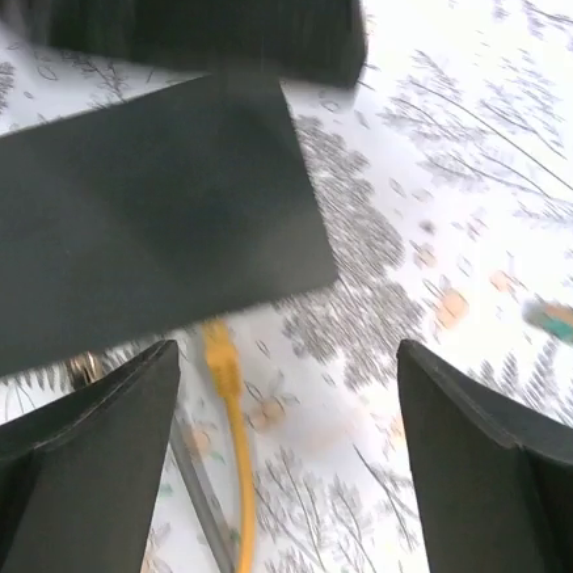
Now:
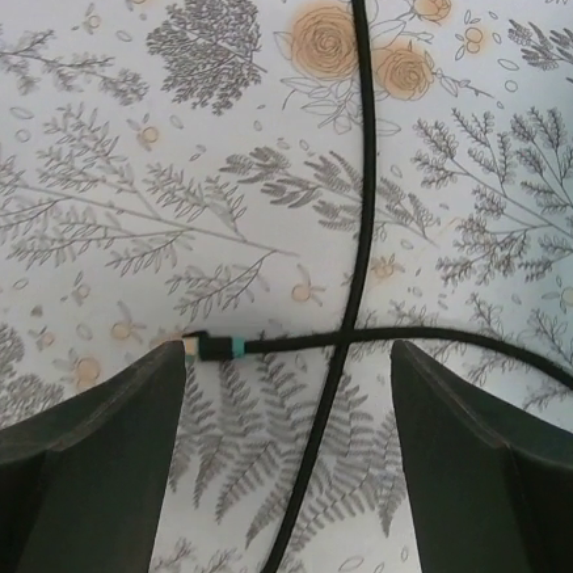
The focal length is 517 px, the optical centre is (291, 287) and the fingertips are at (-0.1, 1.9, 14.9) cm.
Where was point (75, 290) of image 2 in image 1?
[470, 222]
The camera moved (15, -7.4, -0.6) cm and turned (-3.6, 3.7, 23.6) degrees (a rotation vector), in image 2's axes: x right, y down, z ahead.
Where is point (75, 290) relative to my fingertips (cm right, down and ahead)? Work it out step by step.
Match in image 1: (470, 222)
Lens distortion: small
Without the rotation = (470, 222) rotated by (3.6, -3.7, -23.6) degrees = (389, 131)
Shift in x = 389 - 75 = 314 px
Pixels from centre = 389 - 291 = 98 px
Depth = (focal length * move right - pixels from centre * move ahead) / shift = (517 * 15 - 98 * (-0.6)) / 314 = (7755 - (-58.8)) / 314 = 7813.8 / 314 = 24.9 cm
Right of the camera = (x - centre x) * depth / focal length = (75 - 291) * 24.9 / 517 = -10.4 cm
Down from the camera = (y - centre y) * depth / focal length = (290 - 287) * 24.9 / 517 = 0.1 cm
From the fingertips = (right, down, depth) - fingertips = (-10.4, 0.1, 24.9) - (-0.1, 1.9, 14.9) = (-10.3, -1.8, 10.0) cm
Is that point where the fingertips would close? no
